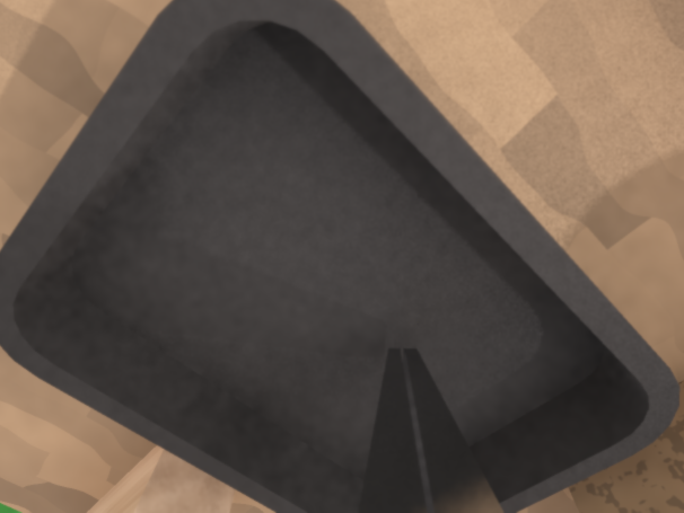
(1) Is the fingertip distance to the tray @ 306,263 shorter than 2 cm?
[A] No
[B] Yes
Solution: [A] No
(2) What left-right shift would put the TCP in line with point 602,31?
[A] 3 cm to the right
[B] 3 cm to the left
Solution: [A] 3 cm to the right
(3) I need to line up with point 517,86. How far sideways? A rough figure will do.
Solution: 2 cm to the right
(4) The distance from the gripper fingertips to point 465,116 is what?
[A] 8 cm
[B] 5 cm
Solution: [B] 5 cm
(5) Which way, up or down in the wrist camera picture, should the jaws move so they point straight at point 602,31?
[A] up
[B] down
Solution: [A] up
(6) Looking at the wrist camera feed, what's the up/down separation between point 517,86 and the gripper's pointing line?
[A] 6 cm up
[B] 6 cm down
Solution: [A] 6 cm up
